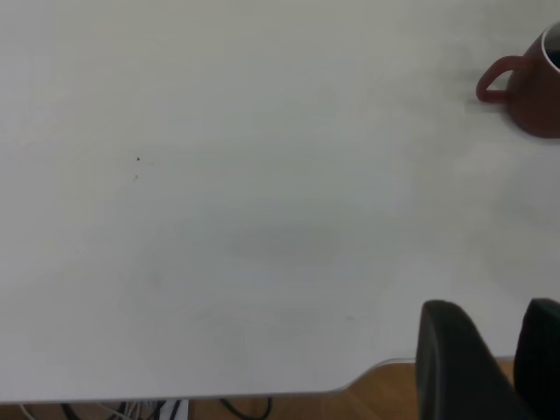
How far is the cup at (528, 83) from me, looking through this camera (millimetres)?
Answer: 512 mm
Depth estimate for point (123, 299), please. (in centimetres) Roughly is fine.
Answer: 47 cm
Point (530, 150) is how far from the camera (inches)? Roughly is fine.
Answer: 21 in
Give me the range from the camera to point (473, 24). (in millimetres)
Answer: 611 mm
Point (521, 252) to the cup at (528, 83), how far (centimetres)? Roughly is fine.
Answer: 16 cm
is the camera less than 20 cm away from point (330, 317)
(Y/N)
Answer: N
